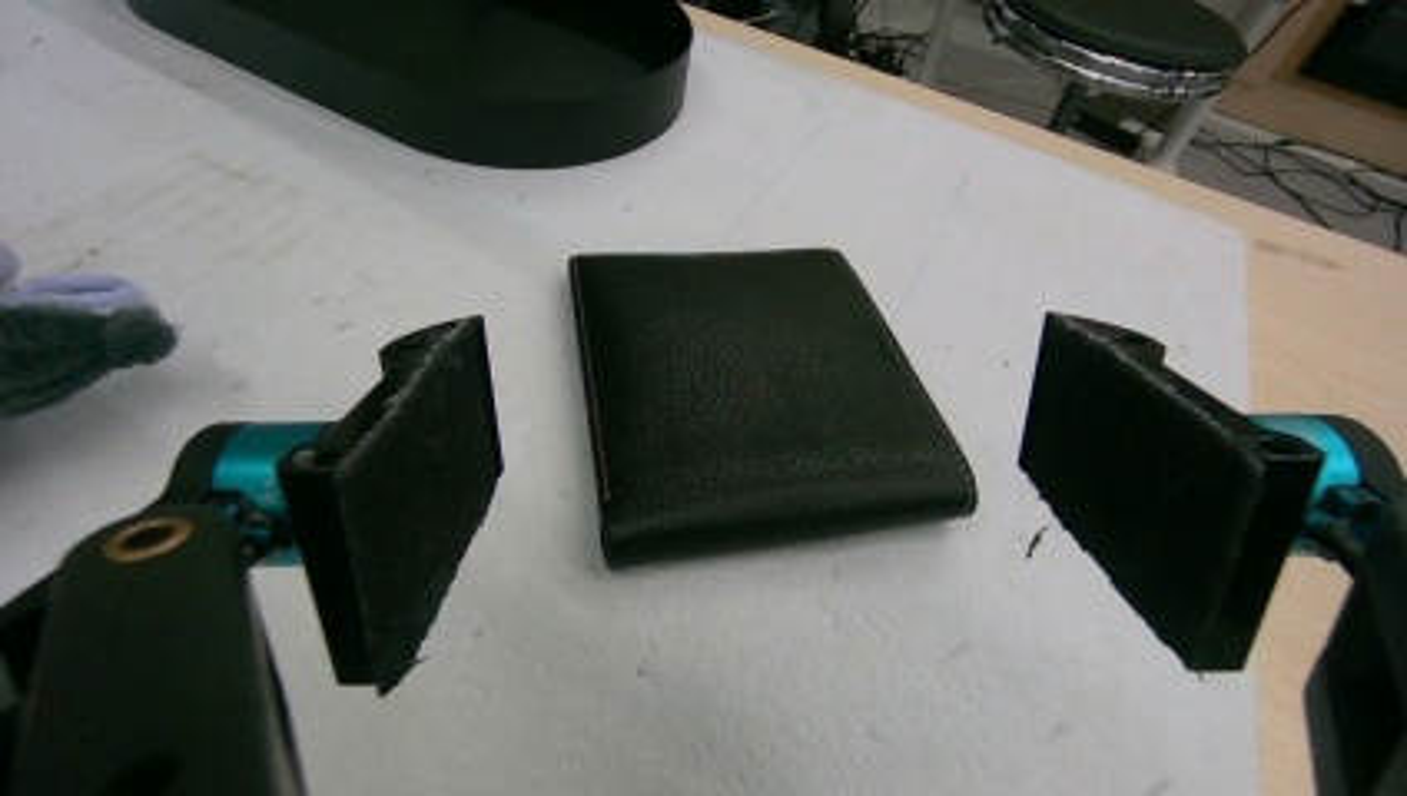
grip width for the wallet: 9 cm
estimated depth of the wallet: 20 cm
